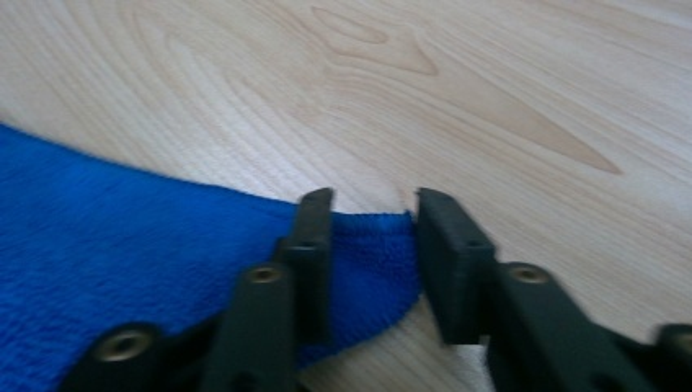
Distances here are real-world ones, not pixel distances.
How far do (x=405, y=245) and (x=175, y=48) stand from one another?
126 mm

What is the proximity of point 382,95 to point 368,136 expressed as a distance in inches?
0.74

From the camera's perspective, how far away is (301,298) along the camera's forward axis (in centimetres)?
7.4

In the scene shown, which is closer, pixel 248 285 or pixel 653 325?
pixel 248 285

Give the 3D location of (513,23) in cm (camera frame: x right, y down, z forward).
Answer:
(7.0, -7.1, 14.6)

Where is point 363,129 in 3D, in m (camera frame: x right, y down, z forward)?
(0.006, -0.024, 0.129)

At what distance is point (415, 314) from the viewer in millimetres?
90

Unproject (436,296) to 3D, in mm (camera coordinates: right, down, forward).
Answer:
(21, 23, 81)

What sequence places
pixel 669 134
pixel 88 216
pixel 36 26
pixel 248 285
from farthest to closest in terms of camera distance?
pixel 36 26, pixel 669 134, pixel 88 216, pixel 248 285

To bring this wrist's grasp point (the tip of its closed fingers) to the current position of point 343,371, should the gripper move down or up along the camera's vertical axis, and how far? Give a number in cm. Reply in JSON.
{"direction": "down", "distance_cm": 4.0}

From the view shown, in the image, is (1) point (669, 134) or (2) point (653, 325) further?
(1) point (669, 134)

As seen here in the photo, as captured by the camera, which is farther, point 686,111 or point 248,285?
point 686,111

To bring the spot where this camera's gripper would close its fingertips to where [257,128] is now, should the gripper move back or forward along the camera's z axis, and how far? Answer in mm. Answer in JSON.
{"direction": "forward", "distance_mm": 18}

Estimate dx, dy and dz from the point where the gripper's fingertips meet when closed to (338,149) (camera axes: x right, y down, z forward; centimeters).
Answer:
(-1.1, -2.3, 1.4)

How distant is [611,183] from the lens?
118mm

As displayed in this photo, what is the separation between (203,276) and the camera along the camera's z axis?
89 millimetres

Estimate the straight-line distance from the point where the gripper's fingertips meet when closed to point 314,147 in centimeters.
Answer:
3.4

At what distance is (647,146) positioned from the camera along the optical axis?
0.12 meters

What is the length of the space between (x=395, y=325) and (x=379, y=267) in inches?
0.69

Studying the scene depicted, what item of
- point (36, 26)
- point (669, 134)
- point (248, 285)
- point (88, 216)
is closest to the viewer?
point (248, 285)

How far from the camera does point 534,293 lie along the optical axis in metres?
0.06

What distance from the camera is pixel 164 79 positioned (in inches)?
5.54

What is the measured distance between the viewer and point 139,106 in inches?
5.36

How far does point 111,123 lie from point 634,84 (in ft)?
0.65

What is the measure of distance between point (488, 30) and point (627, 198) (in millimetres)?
82

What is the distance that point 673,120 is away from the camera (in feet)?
0.42

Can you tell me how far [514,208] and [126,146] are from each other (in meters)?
0.14
